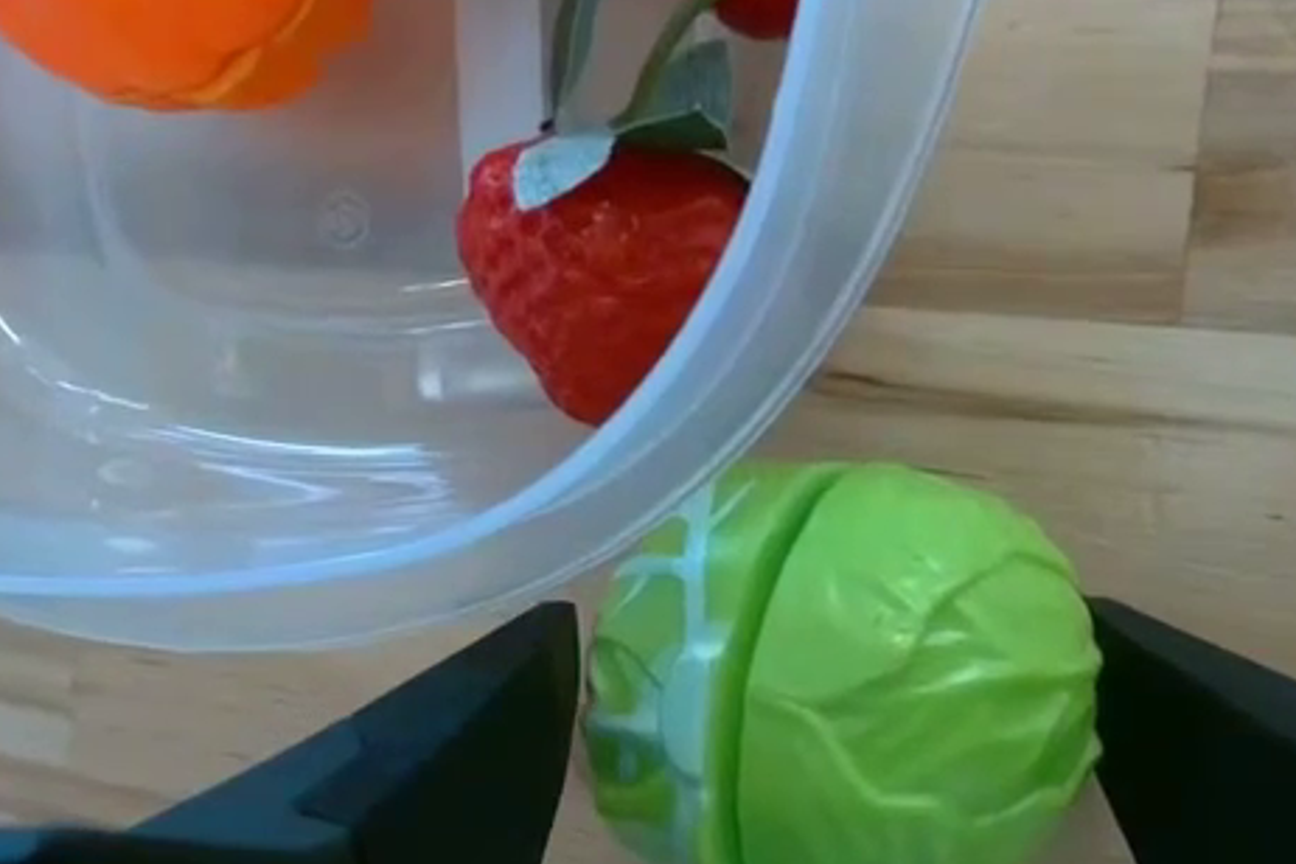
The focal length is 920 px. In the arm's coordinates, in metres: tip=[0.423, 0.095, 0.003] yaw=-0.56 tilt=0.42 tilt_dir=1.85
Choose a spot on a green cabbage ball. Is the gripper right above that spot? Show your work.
Green cabbage ball: pixel (848, 688)
Going straight down, the gripper lands at: (838, 641)
Error right in the picture ~ 0.006 m
Error up in the picture ~ 0.003 m
Picture right, in the arm's axes = (cos(yaw), sin(yaw)) = (cos(-0.56), sin(-0.56)) = (0.847, -0.531)
Picture up, in the arm's axes = (-sin(yaw), cos(yaw)) = (0.531, 0.847)
Move = error right * picture right + error up * picture up = 0.006 * (0.847, -0.531) + 0.003 * (0.531, 0.847) = (0.007, -0.001) m
Goal = tip + move = (0.423, 0.095) + (0.007, -0.001) = (0.430, 0.094) m
Length of the move = sqrt(0.007**2 + (-0.001)**2) = 0.007 m
Lined up (within 0.02 m)? 0.007 < 0.02, so yes
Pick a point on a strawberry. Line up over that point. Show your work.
Strawberry: pixel (593, 270)
Going straight down, the gripper lands at: (838, 641)
Error right in the picture ~ -0.026 m
Error up in the picture ~ 0.044 m
Picture right, in the arm's axes = (cos(yaw), sin(yaw)) = (cos(-0.56), sin(-0.56)) = (0.847, -0.531)
Picture up, in the arm's axes = (-sin(yaw), cos(yaw)) = (0.531, 0.847)
Move = error right * picture right + error up * picture up = -0.026 * (0.847, -0.531) + 0.044 * (0.531, 0.847) = (0.001, 0.051) m
Goal = tip + move = (0.423, 0.095) + (0.001, 0.051) = (0.424, 0.146) m
Length of the move = sqrt(0.001**2 + 0.051**2) = 0.051 m
Lined up already (within 0.02 m)? 0.051 >= 0.02, so no
